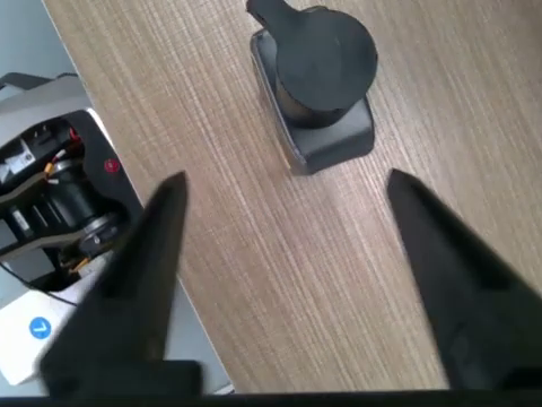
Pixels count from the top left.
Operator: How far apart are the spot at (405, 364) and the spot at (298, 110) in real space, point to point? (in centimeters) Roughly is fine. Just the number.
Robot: 22
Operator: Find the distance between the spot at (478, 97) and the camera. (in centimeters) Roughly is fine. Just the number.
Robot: 26
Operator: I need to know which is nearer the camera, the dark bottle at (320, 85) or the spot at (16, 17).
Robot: dark bottle at (320, 85)
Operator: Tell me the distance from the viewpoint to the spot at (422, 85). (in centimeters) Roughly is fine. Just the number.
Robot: 25
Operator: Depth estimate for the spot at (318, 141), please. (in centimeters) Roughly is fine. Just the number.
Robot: 16
